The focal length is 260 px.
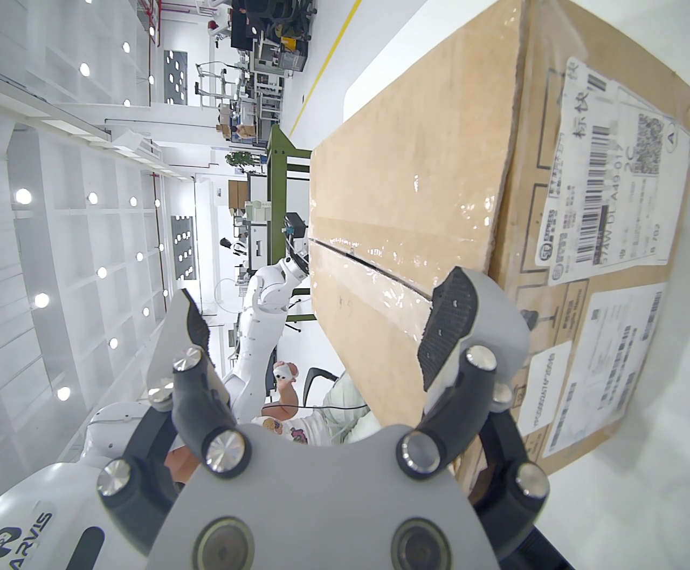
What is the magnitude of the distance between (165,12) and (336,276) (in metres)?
7.931

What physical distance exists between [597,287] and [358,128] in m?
0.182

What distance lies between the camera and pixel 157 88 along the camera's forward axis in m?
5.320

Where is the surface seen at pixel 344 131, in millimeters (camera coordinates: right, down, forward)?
(9, -128, 227)

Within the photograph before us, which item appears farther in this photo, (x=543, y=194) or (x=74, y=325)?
(x=74, y=325)

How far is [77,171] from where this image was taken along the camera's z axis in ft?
14.145

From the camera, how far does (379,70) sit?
0.488 meters

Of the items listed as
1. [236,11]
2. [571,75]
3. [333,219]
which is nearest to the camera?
[571,75]

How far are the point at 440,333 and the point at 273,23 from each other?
4439 millimetres

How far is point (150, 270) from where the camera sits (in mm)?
6213

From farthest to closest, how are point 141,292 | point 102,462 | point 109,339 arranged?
1. point 141,292
2. point 109,339
3. point 102,462

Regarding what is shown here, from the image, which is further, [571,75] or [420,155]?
[420,155]

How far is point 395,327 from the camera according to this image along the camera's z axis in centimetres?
16.4

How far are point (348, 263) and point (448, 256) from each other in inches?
5.23

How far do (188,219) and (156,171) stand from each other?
153.3cm

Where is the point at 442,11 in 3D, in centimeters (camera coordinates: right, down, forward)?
(14.5, -34.8, 30.9)

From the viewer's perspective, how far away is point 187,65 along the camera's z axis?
5.179 metres

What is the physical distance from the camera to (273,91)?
180.90 inches

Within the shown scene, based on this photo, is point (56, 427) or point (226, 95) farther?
point (226, 95)

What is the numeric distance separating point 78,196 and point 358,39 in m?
5.312

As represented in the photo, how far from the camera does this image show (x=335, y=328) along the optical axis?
301mm

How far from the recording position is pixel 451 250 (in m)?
0.111

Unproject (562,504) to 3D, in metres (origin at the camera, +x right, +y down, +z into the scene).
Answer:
(0.210, 0.210, 0.204)
